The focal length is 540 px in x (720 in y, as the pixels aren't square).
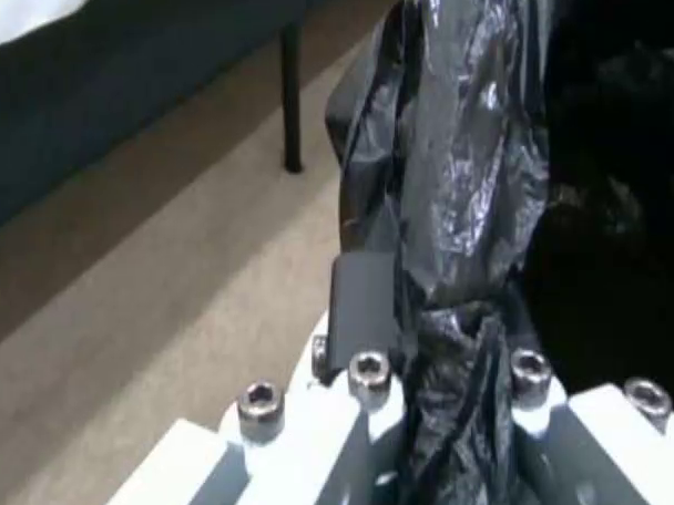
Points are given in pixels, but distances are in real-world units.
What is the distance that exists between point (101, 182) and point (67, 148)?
314 mm

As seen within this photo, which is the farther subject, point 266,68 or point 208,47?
point 266,68

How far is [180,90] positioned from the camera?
0.537 m

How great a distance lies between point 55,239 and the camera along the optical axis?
683 millimetres

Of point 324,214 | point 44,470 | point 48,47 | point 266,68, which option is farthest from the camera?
point 266,68

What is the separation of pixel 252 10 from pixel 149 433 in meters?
0.344

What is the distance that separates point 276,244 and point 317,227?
0.059 meters

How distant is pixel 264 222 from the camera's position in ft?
2.367

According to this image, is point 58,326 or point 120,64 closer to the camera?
point 120,64

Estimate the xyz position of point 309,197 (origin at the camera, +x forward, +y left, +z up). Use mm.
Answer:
(757, 37, 58)

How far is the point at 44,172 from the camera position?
445 mm

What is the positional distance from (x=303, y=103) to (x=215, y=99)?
0.464 ft

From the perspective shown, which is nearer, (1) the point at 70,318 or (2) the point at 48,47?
(2) the point at 48,47

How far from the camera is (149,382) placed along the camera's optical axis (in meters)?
0.572

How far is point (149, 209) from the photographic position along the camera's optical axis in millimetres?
723

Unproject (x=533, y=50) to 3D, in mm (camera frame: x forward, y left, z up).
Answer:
(118, -44, 34)

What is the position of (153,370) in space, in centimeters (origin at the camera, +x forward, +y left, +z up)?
(58.1, 19.3, -9.3)

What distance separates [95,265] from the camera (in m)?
0.662

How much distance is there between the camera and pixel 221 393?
1.871 ft

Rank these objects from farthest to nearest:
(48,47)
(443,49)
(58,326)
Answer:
(58,326) > (48,47) > (443,49)

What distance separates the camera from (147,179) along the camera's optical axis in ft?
2.489

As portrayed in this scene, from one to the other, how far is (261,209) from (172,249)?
123 mm

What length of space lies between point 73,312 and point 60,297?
0.027 metres
